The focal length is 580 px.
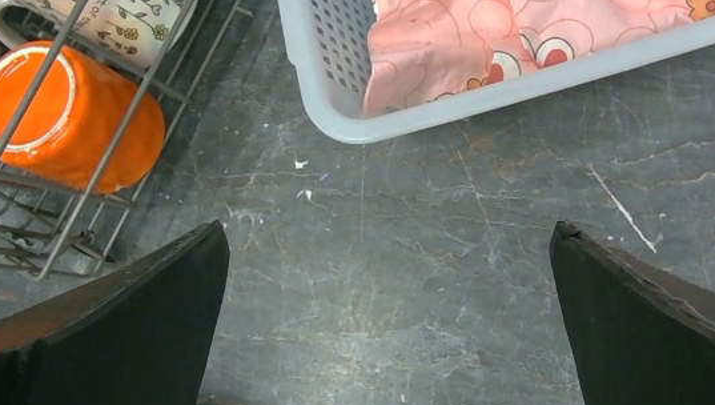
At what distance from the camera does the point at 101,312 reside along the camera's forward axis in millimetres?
91

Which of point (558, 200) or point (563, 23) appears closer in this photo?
point (563, 23)

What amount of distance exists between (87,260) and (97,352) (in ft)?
1.44

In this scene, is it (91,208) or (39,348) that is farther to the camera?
(91,208)

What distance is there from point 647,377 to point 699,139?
1.050 ft

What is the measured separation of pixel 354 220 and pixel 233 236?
0.10 m

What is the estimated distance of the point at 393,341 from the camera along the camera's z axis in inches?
15.53

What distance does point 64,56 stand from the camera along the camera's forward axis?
364mm

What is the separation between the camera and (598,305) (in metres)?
0.11

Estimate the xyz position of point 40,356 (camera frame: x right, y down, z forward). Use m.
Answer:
(-0.039, 0.019, 0.075)

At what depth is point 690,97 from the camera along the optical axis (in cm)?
35.9

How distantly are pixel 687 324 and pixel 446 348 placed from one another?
31.2cm

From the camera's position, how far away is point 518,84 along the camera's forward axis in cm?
29.4

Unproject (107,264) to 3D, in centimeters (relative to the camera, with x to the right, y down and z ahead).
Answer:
(-20.1, 4.9, 47.9)

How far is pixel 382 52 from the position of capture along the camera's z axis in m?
0.37

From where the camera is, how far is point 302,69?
335 millimetres

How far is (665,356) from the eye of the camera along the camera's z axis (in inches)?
3.40

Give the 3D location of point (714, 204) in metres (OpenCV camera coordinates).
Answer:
(0.222, 0.001, 0.343)

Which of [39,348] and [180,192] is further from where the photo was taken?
[180,192]

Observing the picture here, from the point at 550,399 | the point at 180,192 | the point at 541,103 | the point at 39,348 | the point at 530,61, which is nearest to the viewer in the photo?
the point at 39,348

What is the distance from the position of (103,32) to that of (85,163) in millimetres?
96

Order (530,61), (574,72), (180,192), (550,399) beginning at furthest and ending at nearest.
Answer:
(180,192) → (550,399) → (530,61) → (574,72)

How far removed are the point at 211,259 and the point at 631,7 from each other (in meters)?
0.33
